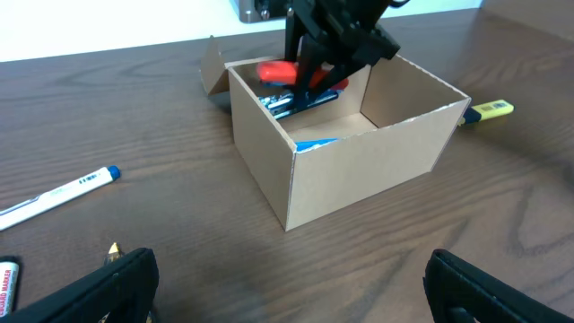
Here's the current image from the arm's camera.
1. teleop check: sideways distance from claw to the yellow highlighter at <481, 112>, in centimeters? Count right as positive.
27
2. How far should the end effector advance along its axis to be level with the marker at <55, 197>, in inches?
6
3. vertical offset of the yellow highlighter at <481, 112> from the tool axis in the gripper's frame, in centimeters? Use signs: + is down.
5
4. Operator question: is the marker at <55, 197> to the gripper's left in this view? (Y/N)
Y.
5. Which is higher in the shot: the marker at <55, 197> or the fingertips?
The marker at <55, 197>.
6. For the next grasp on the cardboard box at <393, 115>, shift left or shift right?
right
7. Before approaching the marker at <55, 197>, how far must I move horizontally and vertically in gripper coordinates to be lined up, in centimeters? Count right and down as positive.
(-21, 7)
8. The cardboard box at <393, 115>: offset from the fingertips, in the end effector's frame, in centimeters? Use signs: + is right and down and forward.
(13, 3, 28)
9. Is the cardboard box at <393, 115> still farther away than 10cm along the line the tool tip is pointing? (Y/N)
Y.
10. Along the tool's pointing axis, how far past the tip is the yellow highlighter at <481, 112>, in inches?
13
